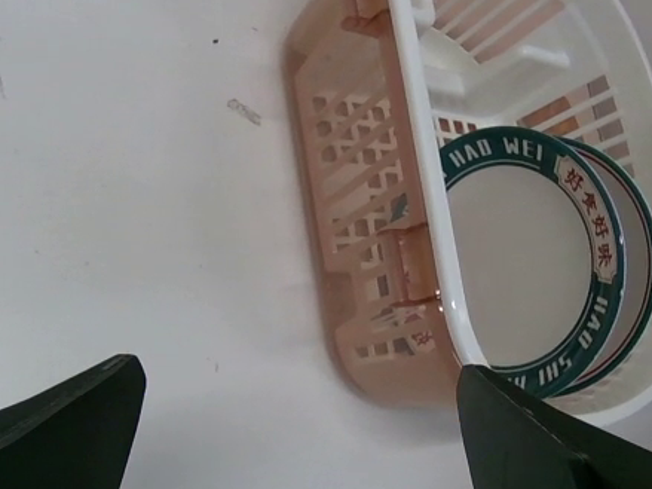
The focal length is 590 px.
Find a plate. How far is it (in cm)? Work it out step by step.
Pixel: (544, 281)
Opposite edges: (518, 128), (565, 387)
Size in the image = √((565 - 518)² + (387 - 128)²) = 263 px
Actual size ≈ 17.4 cm
Distance from the camera = focal length · actual size / size in the image = 590 · 17.4 / 263 = 39.0 cm
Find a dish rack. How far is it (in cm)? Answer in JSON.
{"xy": [434, 51], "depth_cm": 57.9}
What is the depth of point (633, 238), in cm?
36.1
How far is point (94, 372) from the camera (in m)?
0.131
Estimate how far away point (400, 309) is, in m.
0.359
